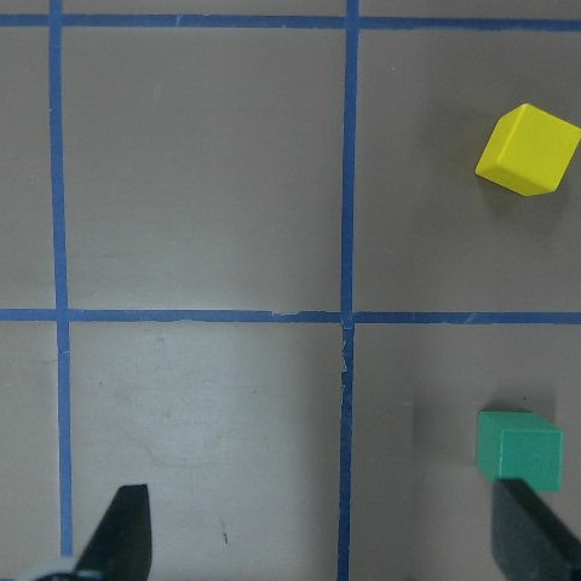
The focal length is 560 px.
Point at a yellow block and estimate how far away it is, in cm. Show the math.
Location: (531, 144)
Edge pixels: (493, 134), (565, 168)
Span in the image = √((565 − 493)² + (168 − 134)²) = 80 px
Physical span ≈ 6.1 cm
Distance from the camera = focal length × physical span ÷ span in the image = 560 × 6.1 ÷ 80 = 42.7 cm
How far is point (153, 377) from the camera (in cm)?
48.0
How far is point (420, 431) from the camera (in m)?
0.484
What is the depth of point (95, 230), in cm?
47.0
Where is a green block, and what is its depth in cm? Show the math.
Location: (518, 444)
Edge pixels: (477, 449), (561, 452)
Span in the image = √((561 − 477)² + (452 − 449)²) = 84 px
Physical span ≈ 6.5 cm
Distance from the camera = focal length × physical span ÷ span in the image = 560 × 6.5 ÷ 84 = 43.3 cm
